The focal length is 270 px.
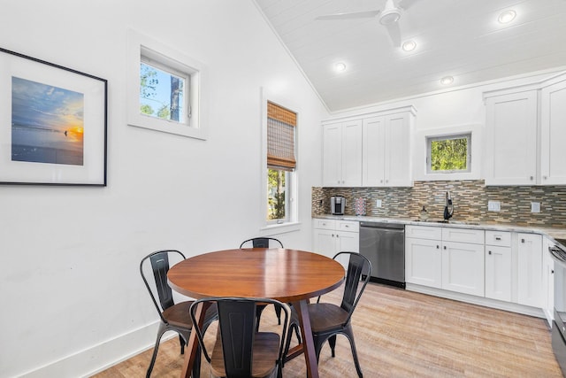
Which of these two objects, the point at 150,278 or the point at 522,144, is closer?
the point at 150,278

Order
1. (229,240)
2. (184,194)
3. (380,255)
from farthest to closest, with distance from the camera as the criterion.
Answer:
(380,255) > (229,240) > (184,194)

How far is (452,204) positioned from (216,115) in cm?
333

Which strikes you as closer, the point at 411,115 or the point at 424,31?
the point at 424,31

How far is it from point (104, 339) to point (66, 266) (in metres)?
0.64

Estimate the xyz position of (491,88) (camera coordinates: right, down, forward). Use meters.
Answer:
(2.66, -1.28, 3.51)

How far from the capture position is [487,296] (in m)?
3.13

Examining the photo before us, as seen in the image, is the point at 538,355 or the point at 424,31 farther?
the point at 424,31

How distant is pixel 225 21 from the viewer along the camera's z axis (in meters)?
2.97

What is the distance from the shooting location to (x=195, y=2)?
8.68 ft

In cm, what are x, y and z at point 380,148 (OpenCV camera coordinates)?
(147, -61, 411)

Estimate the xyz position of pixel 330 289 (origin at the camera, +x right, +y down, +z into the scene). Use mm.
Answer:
(261, 551, 1513)

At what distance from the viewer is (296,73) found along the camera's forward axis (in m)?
4.11

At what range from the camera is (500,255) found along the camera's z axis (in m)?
3.06

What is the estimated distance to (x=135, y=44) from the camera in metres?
2.20

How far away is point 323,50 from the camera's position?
3.82m

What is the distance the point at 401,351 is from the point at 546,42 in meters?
3.64

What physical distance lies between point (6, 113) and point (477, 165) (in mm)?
4679

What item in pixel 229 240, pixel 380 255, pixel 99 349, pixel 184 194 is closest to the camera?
pixel 99 349

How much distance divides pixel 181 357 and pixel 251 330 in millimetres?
1388

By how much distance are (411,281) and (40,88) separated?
4.19 metres

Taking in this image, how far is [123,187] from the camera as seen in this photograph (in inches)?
84.6

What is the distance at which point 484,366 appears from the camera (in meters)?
2.08
